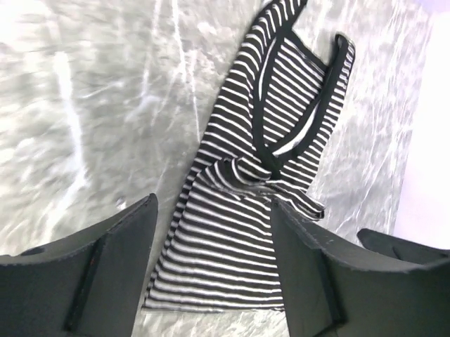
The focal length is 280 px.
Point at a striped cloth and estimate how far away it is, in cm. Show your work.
Position in the image: (280, 101)
Edge pixels: (210, 311), (310, 52)
Size in the image = √((310 - 210)² + (311 - 52)²) = 278 px
Physical size ≈ 33.6 cm
Depth = focal length · physical size / size in the image = 280 · 33.6 / 278 = 33.8 cm
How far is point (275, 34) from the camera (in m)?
0.298
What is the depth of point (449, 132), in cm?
54.0
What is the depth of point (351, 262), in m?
0.067
